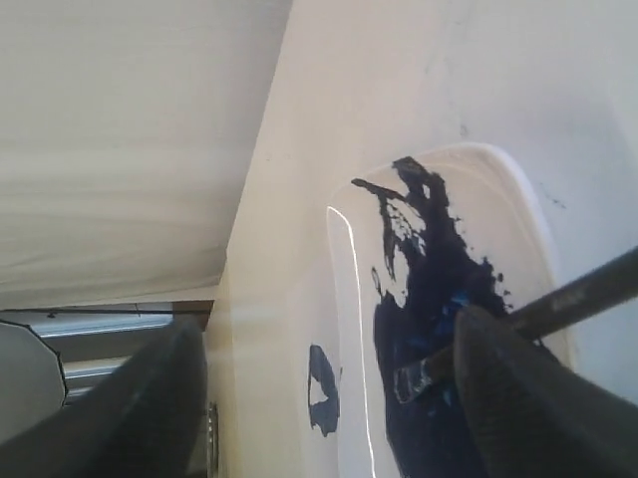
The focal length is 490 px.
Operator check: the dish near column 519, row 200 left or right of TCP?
right
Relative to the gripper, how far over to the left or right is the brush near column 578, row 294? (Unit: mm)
70 mm right
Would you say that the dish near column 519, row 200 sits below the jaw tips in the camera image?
no
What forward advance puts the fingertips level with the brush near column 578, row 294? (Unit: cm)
1.9 cm
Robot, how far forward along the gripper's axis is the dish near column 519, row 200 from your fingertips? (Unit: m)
0.085 m
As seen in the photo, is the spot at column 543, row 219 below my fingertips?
no
